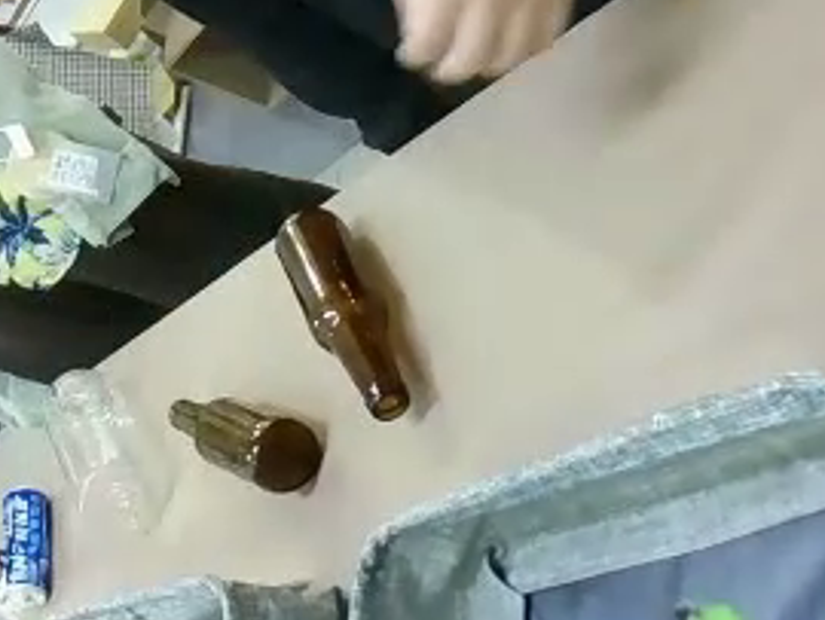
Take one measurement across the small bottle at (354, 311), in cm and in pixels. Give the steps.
Actual size ~ 5.0 cm
Opposite edges: (312, 333), (380, 299)
Size in the image = sqrt((380 - 312)**2 + (333 - 299)**2) = 76 px
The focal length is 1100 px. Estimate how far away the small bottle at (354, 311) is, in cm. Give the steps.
Depth = focal length * actual size / size in the image = 1100 * 5.0 / 76 = 72.4 cm
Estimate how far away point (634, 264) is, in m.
0.556
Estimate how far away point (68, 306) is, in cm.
132.2
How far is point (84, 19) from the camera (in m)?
3.631
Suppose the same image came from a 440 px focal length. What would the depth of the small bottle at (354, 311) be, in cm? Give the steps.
Depth = focal length * actual size / size in the image = 440 * 5.0 / 76 = 28.9 cm
